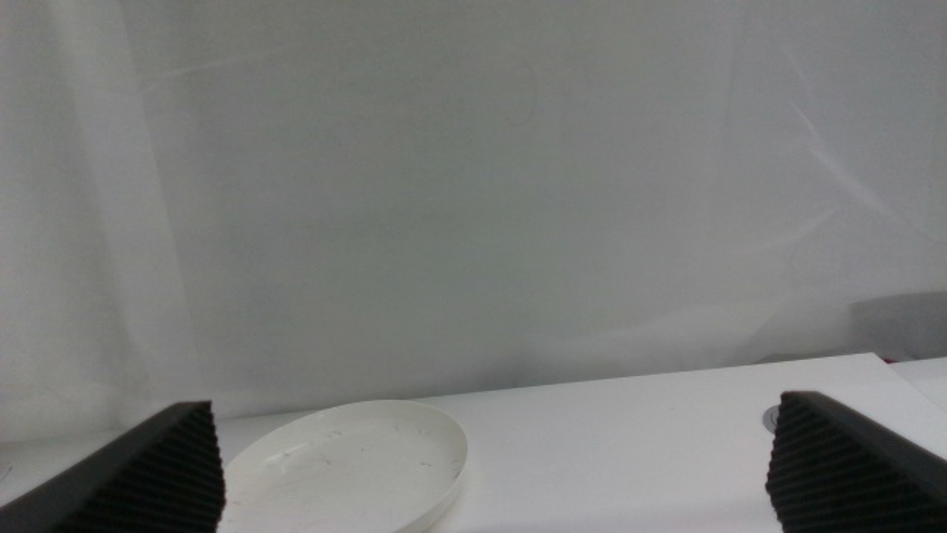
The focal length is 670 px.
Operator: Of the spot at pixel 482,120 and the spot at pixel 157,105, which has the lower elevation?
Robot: The one that's lower is the spot at pixel 482,120.
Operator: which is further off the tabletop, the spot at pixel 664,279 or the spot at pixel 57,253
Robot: The one that's higher is the spot at pixel 57,253.
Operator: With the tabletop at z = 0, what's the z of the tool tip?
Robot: The fingertips are 21.1 cm off the tabletop.
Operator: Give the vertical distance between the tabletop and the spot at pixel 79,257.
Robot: Measured up from the tabletop, the spot at pixel 79,257 is at 15.8 cm.
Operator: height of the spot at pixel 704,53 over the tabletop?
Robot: Measured up from the tabletop, the spot at pixel 704,53 is at 26.8 cm.
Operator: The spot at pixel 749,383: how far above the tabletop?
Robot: Measured up from the tabletop, the spot at pixel 749,383 is at 0.0 cm.
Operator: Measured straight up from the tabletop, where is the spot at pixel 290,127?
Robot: Relative to the tabletop, the height of the spot at pixel 290,127 is 24.6 cm.
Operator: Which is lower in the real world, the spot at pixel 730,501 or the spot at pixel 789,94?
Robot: Of the spot at pixel 730,501 and the spot at pixel 789,94, the spot at pixel 730,501 is lower.
